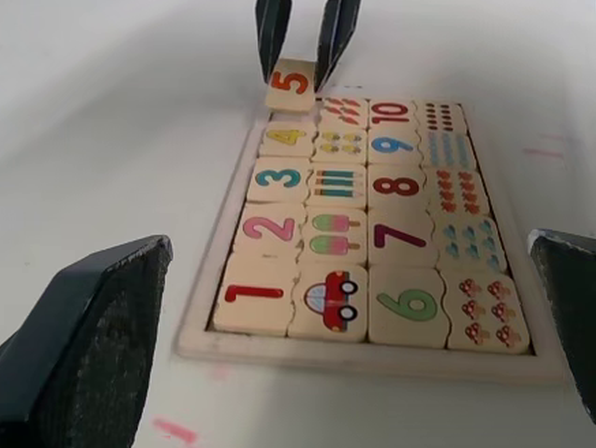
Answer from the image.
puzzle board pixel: [205, 340]
